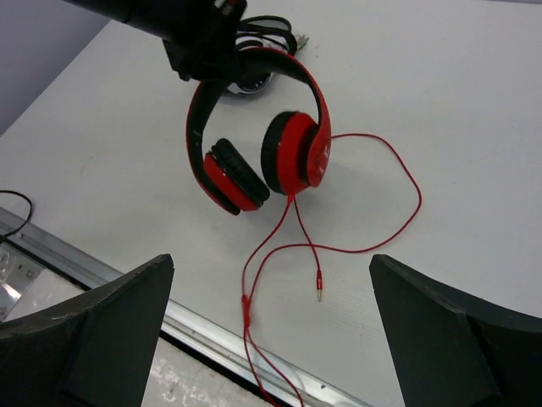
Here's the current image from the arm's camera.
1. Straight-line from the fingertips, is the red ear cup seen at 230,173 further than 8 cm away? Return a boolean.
true
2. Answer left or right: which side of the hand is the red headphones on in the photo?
right
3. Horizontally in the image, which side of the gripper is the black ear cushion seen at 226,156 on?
left
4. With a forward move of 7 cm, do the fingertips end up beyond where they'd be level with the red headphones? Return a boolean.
false
